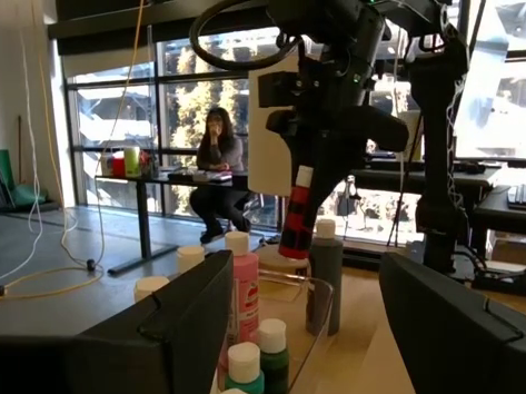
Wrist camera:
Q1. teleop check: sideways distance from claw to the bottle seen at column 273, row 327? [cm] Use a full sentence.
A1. Taken left-right from the claw, the bottle seen at column 273, row 327 is located 1.0 centimeters to the left.

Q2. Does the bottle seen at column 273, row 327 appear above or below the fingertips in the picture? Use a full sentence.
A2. In the picture, the bottle seen at column 273, row 327 is below the fingertips.

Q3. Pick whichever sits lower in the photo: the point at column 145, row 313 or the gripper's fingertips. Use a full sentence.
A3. In the photo, the point at column 145, row 313 appears lower than the gripper's fingertips.

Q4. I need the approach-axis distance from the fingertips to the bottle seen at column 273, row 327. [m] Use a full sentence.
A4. The remaining forward travel before the fingers are even with the bottle seen at column 273, row 327 is 0.184 meters.

